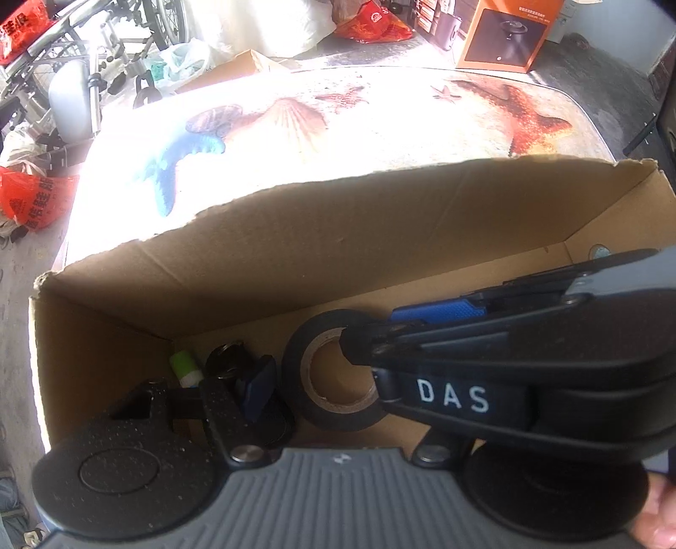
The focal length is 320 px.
Prompt: Locate the small green-and-white cylinder and estimate the distance from the camera (meters).
Response: (185, 367), 0.161 metres

Prompt: If you measured from the camera, would the spot at (353, 252) or the spot at (181, 469) be closer?
Response: The spot at (181, 469).

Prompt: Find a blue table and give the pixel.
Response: Can't see any blue table.

Prompt: Point to an orange carton.
Response: (507, 38)

Prompt: Who's closer to the camera, the spot at (363, 392) or the spot at (467, 232)?
Response: The spot at (467, 232).

Prompt: Find the black tape roll. Give the pixel, then the depth in meters.
Response: (295, 362), 0.166 metres

